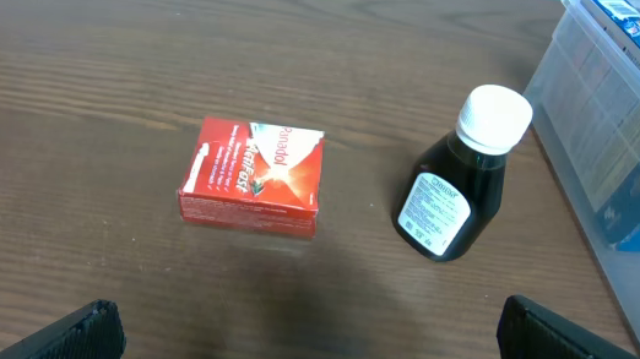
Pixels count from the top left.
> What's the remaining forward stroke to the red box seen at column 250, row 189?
14.4 cm
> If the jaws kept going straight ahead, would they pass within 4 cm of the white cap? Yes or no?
No
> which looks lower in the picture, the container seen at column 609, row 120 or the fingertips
The fingertips
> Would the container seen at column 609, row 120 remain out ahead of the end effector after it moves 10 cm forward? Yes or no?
Yes
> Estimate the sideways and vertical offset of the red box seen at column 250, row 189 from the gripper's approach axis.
Left 3.0 cm, down 4.0 cm
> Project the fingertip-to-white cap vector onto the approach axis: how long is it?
10.6 cm
